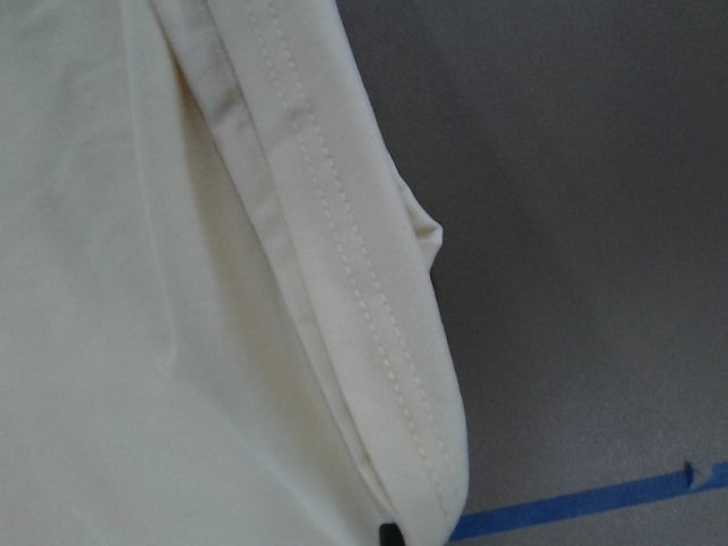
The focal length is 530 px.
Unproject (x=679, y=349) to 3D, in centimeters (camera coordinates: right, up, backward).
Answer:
(11.7, -2.9, -19.6)

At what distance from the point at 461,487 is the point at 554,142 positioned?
119 mm

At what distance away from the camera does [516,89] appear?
0.183 m

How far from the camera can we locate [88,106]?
193 millimetres

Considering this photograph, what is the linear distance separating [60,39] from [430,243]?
153mm

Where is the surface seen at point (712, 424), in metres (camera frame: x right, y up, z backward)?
(0.132, -0.059, -0.200)

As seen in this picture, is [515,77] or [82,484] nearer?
[515,77]

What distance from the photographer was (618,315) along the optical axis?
0.195 metres

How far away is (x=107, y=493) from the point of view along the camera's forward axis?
0.203m

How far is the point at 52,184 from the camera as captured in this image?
0.653 ft

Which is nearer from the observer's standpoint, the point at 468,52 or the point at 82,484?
the point at 468,52

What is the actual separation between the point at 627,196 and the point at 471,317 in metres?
0.070

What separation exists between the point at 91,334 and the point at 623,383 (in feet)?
0.670

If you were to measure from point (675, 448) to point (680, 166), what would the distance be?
0.352 feet

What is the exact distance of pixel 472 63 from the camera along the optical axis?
0.599 feet

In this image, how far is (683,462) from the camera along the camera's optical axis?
0.666 feet

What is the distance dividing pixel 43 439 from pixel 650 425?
0.772 ft

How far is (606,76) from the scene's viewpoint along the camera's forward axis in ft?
0.594

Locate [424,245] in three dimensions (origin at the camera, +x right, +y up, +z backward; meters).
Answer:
(0.021, 0.009, -0.185)

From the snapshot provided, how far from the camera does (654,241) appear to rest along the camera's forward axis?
0.620 feet

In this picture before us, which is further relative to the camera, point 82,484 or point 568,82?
point 82,484
